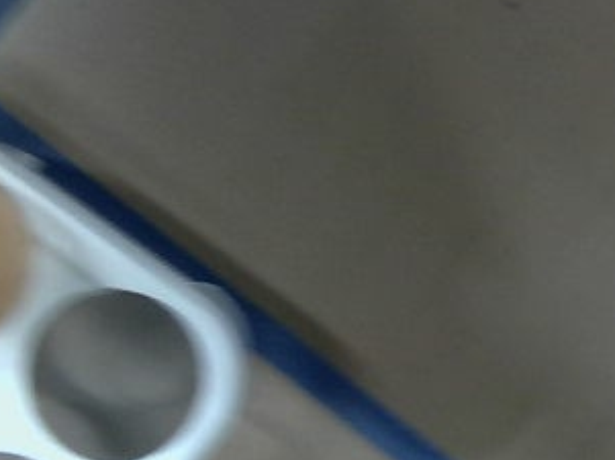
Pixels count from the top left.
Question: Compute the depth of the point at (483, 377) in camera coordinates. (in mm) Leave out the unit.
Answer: 240

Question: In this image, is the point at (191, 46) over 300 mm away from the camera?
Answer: no

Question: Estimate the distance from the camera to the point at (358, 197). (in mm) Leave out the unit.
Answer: 239

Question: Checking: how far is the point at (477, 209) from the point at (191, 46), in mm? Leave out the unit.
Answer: 80

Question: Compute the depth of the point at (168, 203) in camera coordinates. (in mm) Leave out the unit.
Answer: 240

